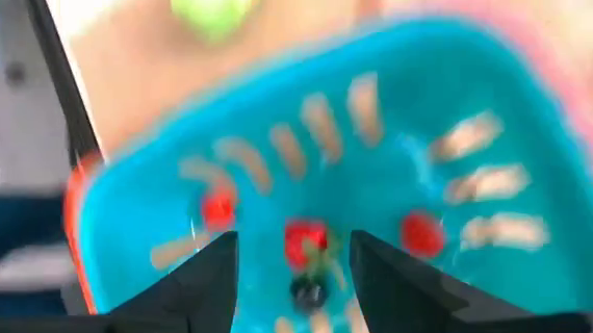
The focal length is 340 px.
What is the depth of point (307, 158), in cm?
22.8
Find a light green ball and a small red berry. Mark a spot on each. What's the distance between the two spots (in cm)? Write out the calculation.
Light green ball: pixel (214, 16), depth ≈ 21.5 cm
Small red berry: pixel (422, 234), depth ≈ 20.0 cm
Difference across the image ≈ 18.6 cm
Depth difference = 21.5 - 20.0 = 1.5 cm
Straight-line distance = √(difference across the image² + depth difference²) = √(18.6² + 1.5²) = 18.7 cm
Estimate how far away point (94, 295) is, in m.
0.17
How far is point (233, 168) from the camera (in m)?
0.23
